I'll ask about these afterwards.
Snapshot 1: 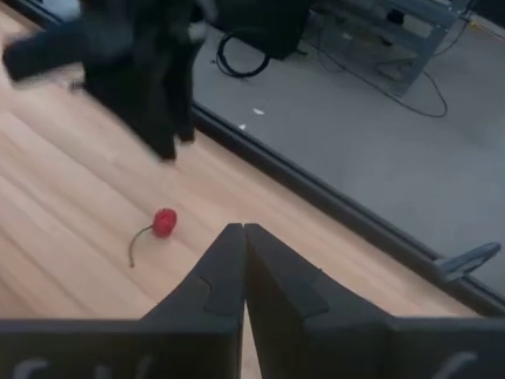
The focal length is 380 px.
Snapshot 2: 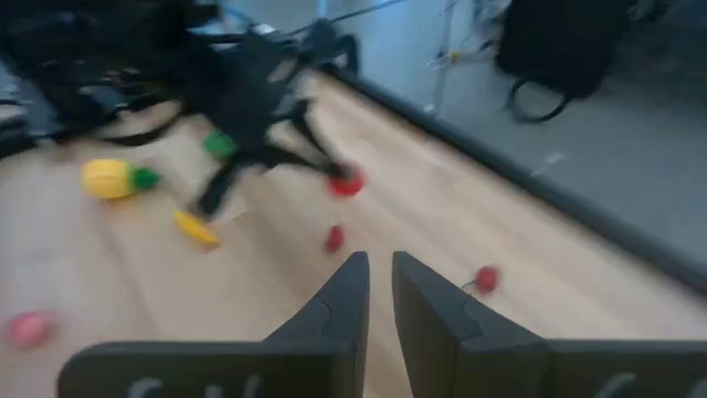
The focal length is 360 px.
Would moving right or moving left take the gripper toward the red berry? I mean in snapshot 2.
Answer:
right
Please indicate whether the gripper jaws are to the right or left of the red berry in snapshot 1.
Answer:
right
